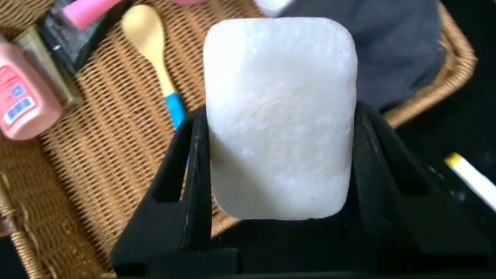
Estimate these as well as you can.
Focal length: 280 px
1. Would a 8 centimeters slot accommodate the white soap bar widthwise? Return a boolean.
true
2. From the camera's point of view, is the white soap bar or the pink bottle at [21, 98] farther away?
pink bottle
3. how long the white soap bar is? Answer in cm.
7.8
